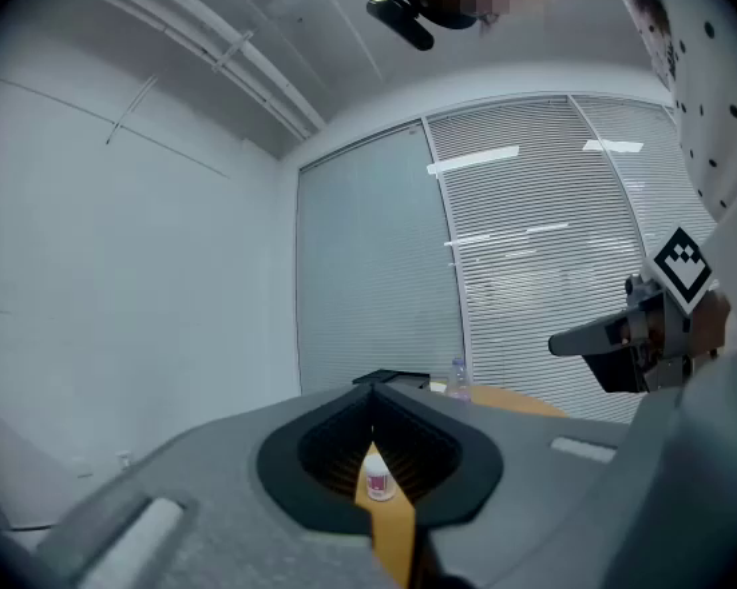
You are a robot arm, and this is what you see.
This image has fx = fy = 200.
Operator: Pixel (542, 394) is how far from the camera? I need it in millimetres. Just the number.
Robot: 744
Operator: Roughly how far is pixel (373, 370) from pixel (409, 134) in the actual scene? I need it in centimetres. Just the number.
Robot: 158.7
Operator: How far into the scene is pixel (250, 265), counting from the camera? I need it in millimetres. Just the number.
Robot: 1341
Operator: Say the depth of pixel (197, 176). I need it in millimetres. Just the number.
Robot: 989
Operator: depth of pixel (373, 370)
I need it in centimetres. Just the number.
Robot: 113.4
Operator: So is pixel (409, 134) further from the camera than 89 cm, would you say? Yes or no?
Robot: Yes
